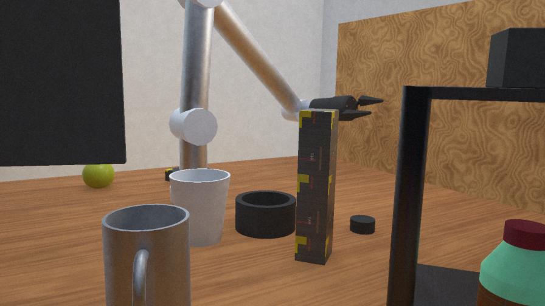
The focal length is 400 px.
Tell me how far into the scene the cap near [362, 224] sits, measured from the camera. Roughly is fine.

Around 616 millimetres

Assess if the cup near [202, 202] is at a larger distance from the camera than point [353, 67]. Write 1 for yes and 0 for no.

0

dist the cup near [202, 202] to the box near [315, 184]? Roughly is fine.

Around 156 millimetres

Is it point [32, 204] or the box near [315, 184] that's farther from the camera?

Point [32, 204]

What's the range from the camera to point [487, 33]? Roughly is fine.

Around 870 millimetres

Distance of point [222, 180] from the lens? Roughly is fine.

Around 549 millimetres

